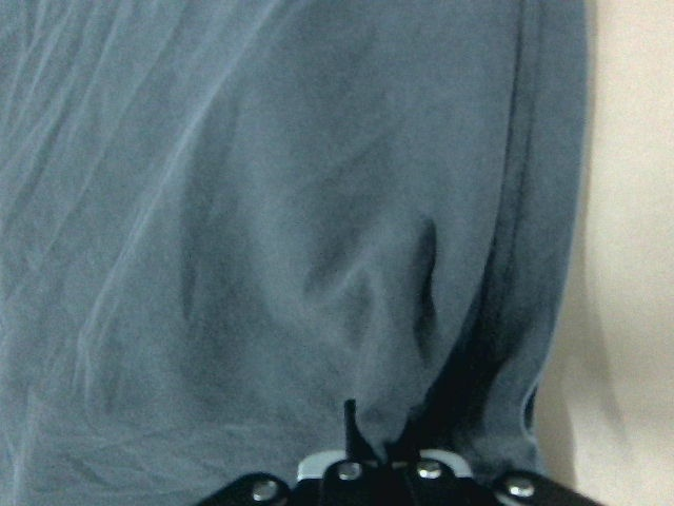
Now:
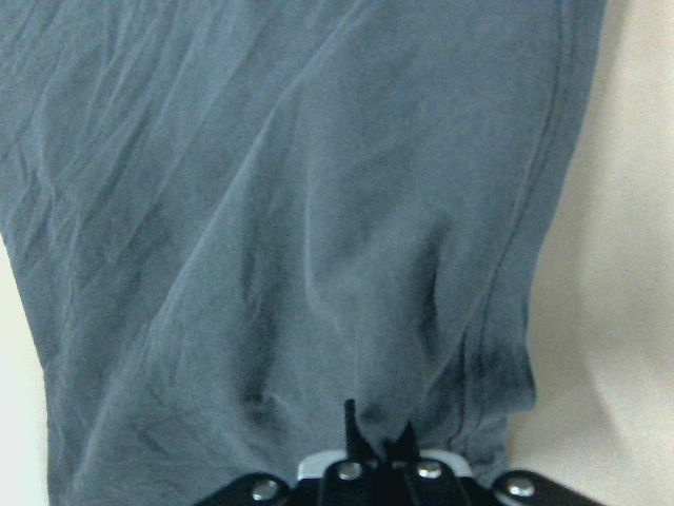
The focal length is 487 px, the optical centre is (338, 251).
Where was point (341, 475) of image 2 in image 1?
on the gripper
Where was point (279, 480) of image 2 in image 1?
on the gripper
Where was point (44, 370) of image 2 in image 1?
out of view
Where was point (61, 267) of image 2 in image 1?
out of view
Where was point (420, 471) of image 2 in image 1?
on the gripper
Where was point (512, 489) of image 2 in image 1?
on the gripper
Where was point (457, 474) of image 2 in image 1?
on the gripper
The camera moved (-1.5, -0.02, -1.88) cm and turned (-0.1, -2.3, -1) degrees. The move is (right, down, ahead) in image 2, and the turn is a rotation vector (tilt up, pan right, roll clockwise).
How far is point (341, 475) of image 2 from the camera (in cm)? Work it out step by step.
Match in image 1: it moves with the camera, so can't triangulate
Depth by eye: about 10.9 cm
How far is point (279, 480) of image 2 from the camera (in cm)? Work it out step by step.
Match in image 1: it moves with the camera, so can't triangulate
Depth by eye: about 10.9 cm
